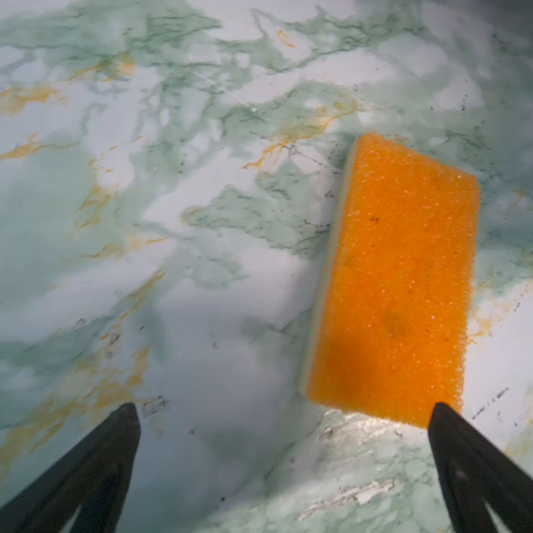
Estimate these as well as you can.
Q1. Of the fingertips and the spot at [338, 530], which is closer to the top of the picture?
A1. The fingertips.

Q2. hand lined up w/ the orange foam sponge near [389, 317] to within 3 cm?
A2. No.

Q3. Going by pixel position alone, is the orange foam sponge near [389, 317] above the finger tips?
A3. Yes.

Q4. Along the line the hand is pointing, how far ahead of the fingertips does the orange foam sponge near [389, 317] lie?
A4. 0.043 m.

